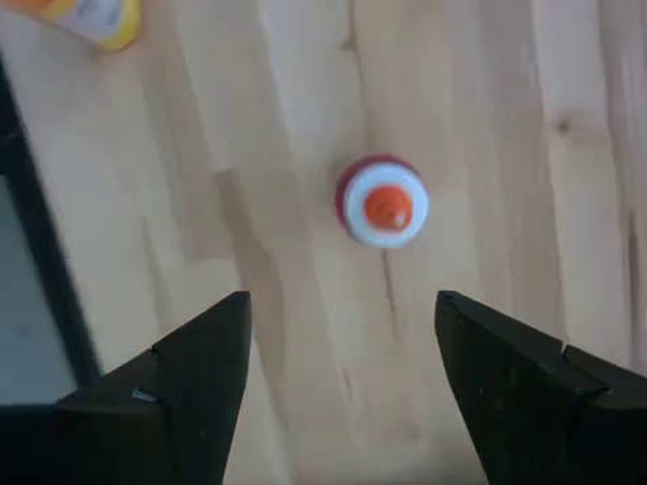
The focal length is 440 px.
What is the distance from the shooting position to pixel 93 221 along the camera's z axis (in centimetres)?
24.4

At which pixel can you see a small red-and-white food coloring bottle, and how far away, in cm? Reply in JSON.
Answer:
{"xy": [382, 202], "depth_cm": 14.0}

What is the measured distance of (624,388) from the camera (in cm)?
6.4

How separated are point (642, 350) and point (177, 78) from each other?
0.30 m

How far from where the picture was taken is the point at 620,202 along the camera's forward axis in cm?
23.7

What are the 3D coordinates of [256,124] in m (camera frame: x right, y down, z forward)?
(-0.035, -0.062, 0.232)

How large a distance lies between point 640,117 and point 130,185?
273mm

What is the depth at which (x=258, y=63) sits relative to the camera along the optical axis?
8.88 inches

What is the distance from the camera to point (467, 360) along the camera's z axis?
0.09 metres

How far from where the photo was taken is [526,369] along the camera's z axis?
0.242 feet

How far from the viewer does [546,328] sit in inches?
9.96

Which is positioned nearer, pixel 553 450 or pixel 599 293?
pixel 553 450

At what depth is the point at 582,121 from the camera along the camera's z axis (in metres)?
0.23

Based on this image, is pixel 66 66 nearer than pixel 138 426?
No

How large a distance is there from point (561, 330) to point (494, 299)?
44 mm

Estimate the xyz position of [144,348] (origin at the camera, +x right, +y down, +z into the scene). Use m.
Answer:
(-0.107, 0.063, 0.259)

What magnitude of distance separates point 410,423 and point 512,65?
0.686 feet

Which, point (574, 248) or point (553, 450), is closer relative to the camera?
point (553, 450)
